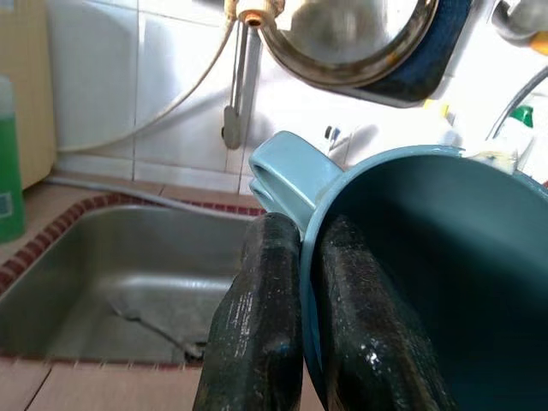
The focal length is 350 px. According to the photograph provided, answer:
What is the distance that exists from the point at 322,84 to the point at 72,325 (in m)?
0.503

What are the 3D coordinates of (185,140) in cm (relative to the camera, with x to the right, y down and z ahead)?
(-15.7, -10.6, 59.1)

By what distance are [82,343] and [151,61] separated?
1.382 ft

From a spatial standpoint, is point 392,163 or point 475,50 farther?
point 475,50

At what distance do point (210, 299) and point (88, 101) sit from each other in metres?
0.377

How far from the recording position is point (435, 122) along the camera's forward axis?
55.2 centimetres

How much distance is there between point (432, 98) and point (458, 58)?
7.5 centimetres

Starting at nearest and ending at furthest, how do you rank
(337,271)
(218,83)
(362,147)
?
(337,271), (218,83), (362,147)

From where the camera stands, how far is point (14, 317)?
0.326 meters

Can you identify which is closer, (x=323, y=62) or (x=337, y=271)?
(x=337, y=271)

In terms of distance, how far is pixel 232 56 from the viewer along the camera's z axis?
0.546 meters

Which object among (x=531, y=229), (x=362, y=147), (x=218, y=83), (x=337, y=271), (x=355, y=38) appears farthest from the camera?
(x=362, y=147)

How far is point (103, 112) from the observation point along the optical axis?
0.556 meters

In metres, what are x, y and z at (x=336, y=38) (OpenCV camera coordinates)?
(0.087, -0.239, 0.497)

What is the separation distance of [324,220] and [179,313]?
0.522m

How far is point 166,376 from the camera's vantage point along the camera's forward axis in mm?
255

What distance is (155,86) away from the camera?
55.2 centimetres

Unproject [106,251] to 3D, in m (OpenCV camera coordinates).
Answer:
(-0.258, 0.074, 0.520)

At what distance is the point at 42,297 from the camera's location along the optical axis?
38.0 centimetres

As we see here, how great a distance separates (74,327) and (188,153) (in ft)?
1.029

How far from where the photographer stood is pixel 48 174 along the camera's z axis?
21.44 inches

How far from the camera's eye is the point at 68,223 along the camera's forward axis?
0.446 metres

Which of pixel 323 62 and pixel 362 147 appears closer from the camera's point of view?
pixel 323 62
